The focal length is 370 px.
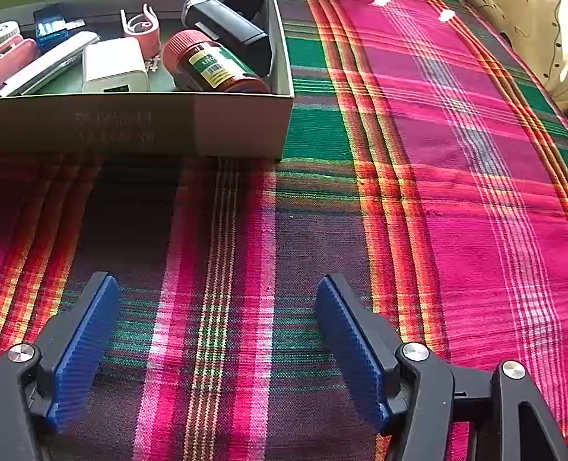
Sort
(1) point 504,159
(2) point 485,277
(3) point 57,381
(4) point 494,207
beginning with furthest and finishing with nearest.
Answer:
(1) point 504,159
(4) point 494,207
(2) point 485,277
(3) point 57,381

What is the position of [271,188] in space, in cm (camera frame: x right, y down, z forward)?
(-0.5, -1.8, 15.1)

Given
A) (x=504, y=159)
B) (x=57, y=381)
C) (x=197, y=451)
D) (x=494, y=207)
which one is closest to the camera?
(x=57, y=381)

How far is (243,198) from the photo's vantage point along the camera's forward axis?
0.480ft

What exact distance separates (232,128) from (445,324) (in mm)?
115

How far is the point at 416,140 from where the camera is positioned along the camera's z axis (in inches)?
7.17

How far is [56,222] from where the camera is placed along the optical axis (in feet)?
0.416

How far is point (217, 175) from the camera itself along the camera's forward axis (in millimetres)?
150

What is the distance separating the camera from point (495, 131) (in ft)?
0.660

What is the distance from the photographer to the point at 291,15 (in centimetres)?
24.1

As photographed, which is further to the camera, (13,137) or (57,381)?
(13,137)

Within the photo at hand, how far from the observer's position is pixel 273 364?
0.115 m

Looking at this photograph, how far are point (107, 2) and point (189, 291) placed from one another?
8.63 inches

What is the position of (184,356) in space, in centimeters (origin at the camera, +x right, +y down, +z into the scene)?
(-3.1, 4.2, 11.1)

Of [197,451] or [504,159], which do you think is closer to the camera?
[197,451]

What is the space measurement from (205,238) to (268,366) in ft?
0.174

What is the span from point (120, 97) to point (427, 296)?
0.141m

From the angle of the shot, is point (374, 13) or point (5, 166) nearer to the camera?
point (5, 166)

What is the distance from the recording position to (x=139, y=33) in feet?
0.565

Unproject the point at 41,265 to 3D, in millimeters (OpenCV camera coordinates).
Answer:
(-91, 16, 117)

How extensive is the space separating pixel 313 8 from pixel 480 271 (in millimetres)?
230

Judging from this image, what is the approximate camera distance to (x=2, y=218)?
12.2 centimetres

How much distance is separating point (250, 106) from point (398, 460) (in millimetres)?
123
